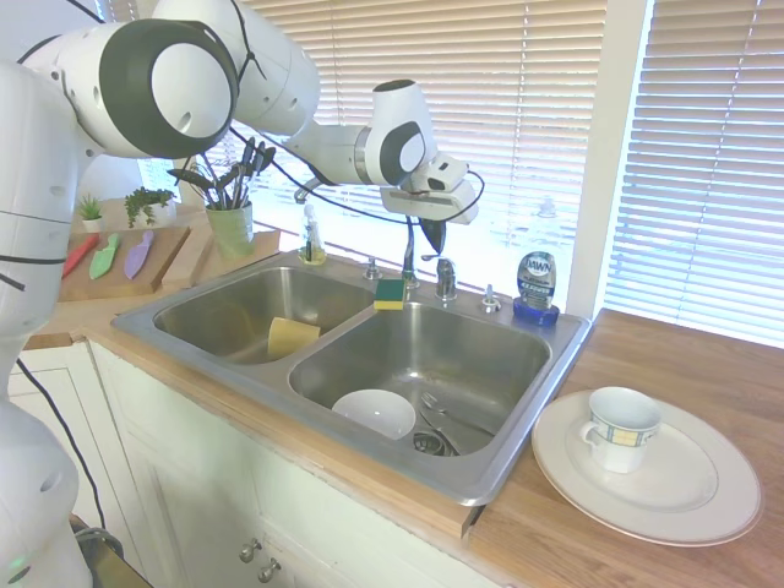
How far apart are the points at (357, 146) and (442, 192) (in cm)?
17.6
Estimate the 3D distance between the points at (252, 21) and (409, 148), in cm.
30.7
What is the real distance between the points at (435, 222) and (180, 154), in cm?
57.4
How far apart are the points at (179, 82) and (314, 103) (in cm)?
21.6
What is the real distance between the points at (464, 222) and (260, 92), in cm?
44.7
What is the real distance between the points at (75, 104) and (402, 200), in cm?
59.4
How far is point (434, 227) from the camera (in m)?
0.918
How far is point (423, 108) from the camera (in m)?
0.758
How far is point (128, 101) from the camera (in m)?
0.348
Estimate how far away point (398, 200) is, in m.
0.916
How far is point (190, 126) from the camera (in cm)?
37.5
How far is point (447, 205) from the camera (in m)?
0.845
